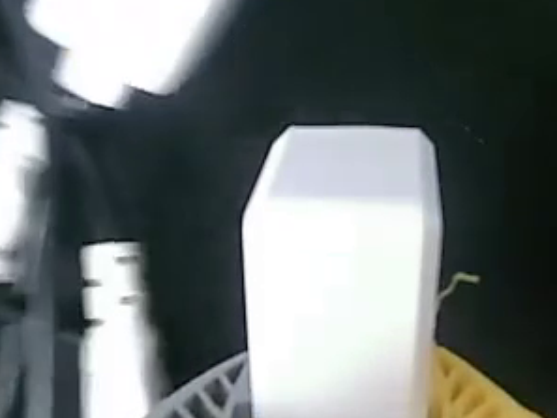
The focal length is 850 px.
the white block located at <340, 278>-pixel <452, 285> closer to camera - the white block located at <340, 278>
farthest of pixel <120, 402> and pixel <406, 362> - pixel <120, 402>
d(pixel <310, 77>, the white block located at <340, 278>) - 3.0 inches
